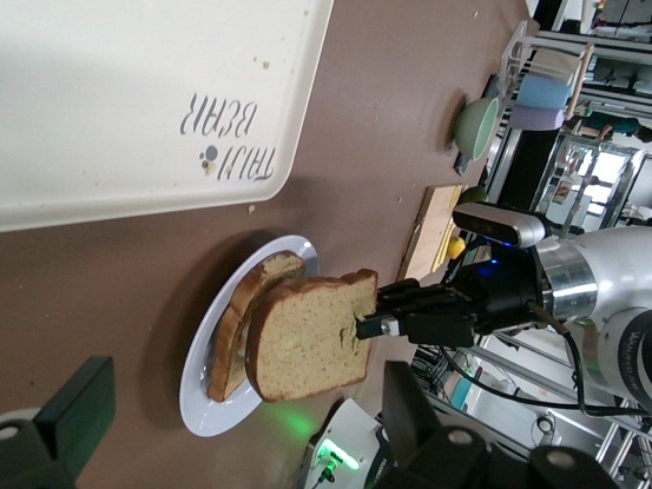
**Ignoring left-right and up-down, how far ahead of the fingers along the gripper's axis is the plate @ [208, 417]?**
261 mm

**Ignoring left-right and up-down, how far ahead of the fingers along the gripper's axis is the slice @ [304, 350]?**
253 mm

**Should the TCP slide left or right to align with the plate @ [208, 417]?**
left

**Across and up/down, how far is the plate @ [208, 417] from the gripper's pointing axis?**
58 mm left; 160 mm down

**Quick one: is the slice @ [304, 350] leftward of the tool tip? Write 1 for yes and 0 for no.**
0

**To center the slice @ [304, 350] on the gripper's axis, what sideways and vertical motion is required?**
34 mm right; 90 mm down

